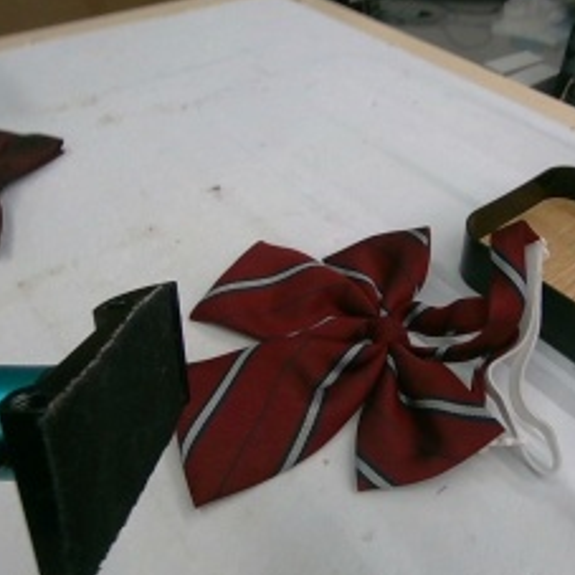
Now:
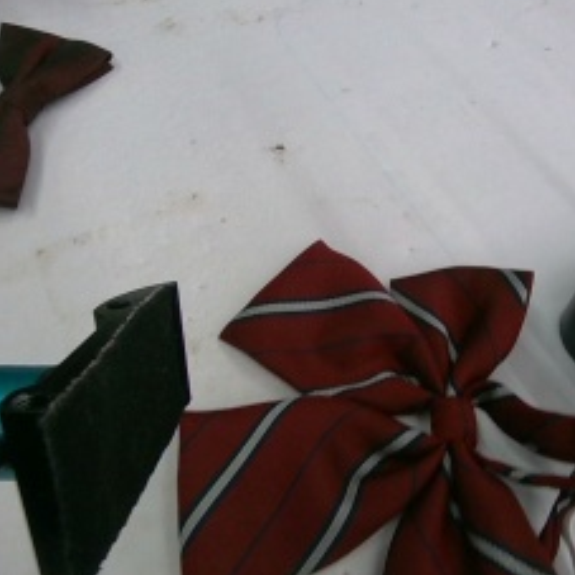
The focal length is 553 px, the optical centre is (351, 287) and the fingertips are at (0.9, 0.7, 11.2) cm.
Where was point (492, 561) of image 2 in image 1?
[439, 410]
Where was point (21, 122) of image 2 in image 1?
out of view
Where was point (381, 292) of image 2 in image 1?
[316, 262]
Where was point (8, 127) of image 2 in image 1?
out of view
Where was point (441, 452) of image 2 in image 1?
[384, 354]
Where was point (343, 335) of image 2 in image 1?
[292, 296]
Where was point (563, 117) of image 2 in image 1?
[435, 142]
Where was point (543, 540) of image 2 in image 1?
[473, 391]
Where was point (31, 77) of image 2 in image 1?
out of view
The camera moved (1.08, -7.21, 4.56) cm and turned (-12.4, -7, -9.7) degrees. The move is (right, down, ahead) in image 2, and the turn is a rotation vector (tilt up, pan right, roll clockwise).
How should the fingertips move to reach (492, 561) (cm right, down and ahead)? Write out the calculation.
Match in image 1: (439, 410)
Lens distortion: small
With the camera's turn undone = (439, 410) rotated by (12.4, 7, 9.7) degrees = (494, 309)
Shift in y = 309 - 561 = -252 px
Pixels from centre = 309 - 287 = 22 px
Depth = (focal length · move down - pixels from centre · move ahead) / shift = (553 · (-7.21) - 22 · 4.56) / (-252) = (-3987.13 - 100.32) / (-252) = -4087.45 / (-252) = 16.2 cm
Right of the camera = (x - centre x) · depth / focal length = (492 - 351) · 16.2 / 553 = 4.1 cm
Down from the camera = (y - centre y) · depth / focal length = (561 - 287) · 16.2 / 553 = 8.0 cm
From the fingertips = (right, down, depth) - fingertips = (4.1, 8.0, 16.2) - (0.9, 0.7, 11.2) = (3.2, 7.3, 5.0) cm
Between the fingers? no
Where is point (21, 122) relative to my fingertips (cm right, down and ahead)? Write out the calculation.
Match in image 1: out of view, so can't triangulate
Depth by eye ≈ 26.1 cm
Right of the camera ≈ -15.8 cm
Down from the camera ≈ -7.9 cm
From the fingertips = (right, down, depth) - fingertips = (-15.8, -7.9, 26.1) - (0.9, 0.7, 11.2) = (-16.7, -8.6, 14.9) cm
Between the fingers? no
